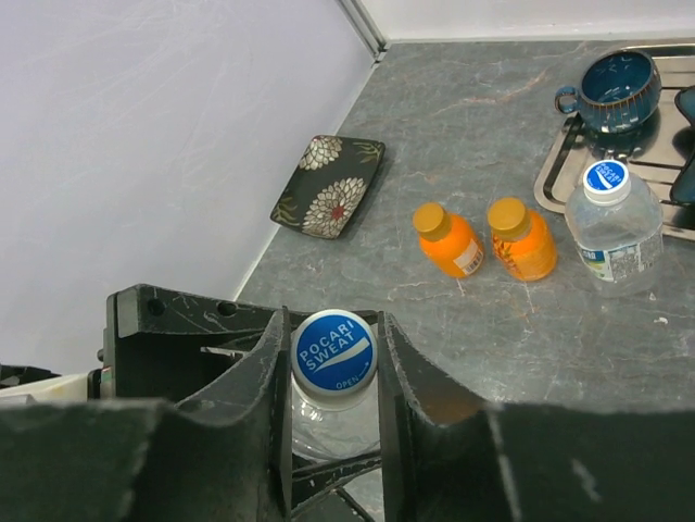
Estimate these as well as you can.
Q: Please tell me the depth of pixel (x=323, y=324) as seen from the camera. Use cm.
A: around 14.0 cm
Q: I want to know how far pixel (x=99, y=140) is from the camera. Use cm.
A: around 62.5 cm
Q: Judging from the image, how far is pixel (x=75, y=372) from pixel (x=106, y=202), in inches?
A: around 11.6 in
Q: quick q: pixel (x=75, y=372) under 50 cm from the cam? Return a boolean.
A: false
